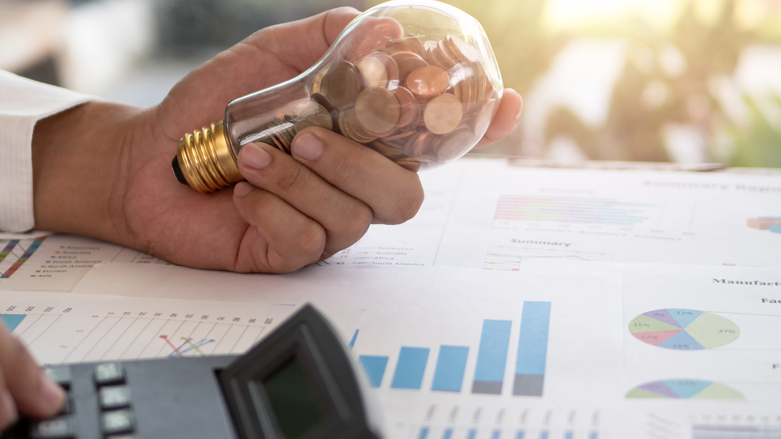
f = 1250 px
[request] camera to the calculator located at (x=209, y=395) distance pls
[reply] approx. 366 millimeters
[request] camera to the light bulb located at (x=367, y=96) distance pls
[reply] approx. 433 millimeters
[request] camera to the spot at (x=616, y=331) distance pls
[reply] approx. 406 millimeters
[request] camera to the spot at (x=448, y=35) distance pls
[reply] approx. 433 millimeters
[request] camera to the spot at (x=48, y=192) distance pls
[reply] approx. 502 millimeters
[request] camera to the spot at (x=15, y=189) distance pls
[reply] approx. 496 millimeters
